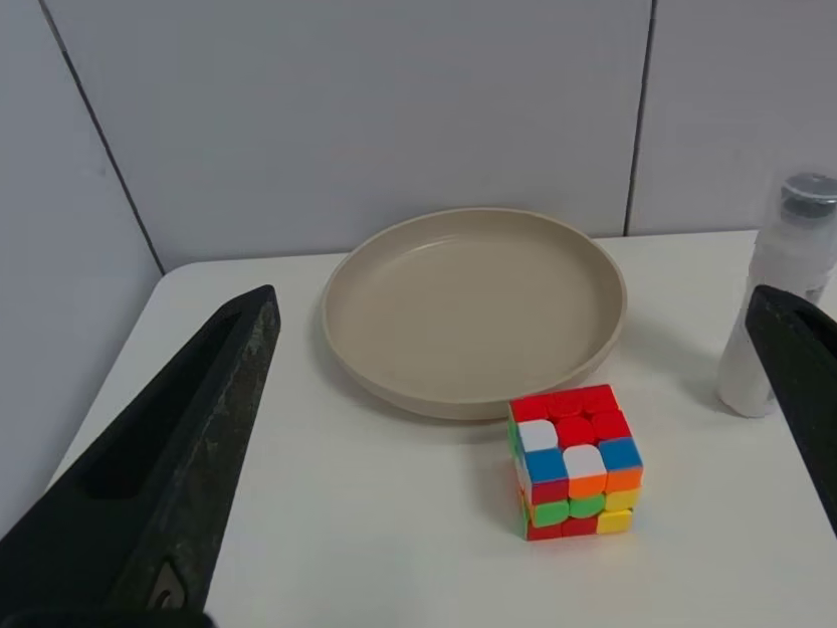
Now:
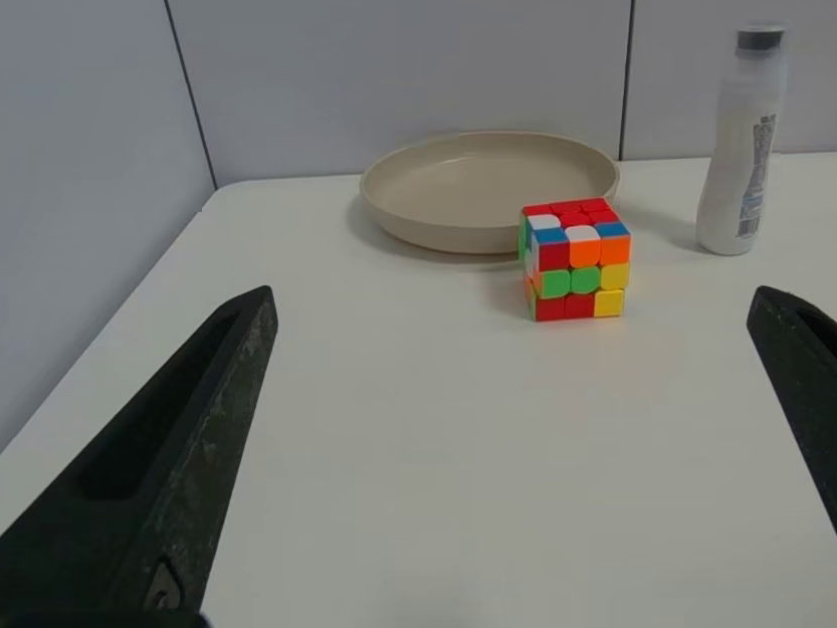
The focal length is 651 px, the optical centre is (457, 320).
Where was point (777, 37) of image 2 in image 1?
[832, 207]
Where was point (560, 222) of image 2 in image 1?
[557, 437]
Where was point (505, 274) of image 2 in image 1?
[496, 448]
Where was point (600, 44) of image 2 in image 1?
[605, 114]
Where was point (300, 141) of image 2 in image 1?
[255, 219]
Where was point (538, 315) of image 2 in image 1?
[530, 533]
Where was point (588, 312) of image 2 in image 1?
[590, 531]
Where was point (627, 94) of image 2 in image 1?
[636, 167]
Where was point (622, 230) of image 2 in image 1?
[631, 451]
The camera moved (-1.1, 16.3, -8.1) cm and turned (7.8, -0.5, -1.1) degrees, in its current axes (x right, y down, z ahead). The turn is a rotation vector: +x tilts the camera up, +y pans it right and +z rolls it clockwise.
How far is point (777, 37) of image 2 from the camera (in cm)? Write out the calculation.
Same point in image 1: (832, 207)
Lens distortion: small
Corrected for the turn = (832, 207) rotated by (-7.8, 0.5, 1.1) degrees = (836, 304)
Parallax in y = 304 - 37 = 267 px
Pixels from centre = 304 - 320 = -16 px
Depth = (focal length × move down - pixels from centre × move ahead) / parallax = (651 × 16.3 - (-16) × (-8.1)) / 267 = (10611.3 - 129.6) / 267 = 10481.7 / 267 = 39.3 cm
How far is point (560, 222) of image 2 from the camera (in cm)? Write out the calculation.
Same point in image 1: (557, 437)
Lens distortion: small
Corrected for the turn = (557, 437) rotated by (-7.8, 0.5, 1.1) degrees = (563, 534)
Parallax in y = 534 - 222 = 312 px
Pixels from centre = 534 - 320 = 214 px
Depth = (focal length × move down - pixels from centre × move ahead) / parallax = (651 × 16.3 - 214 × (-8.1)) / 312 = (10611.3 - (-1733.4)) / 312 = 12344.7 / 312 = 39.6 cm
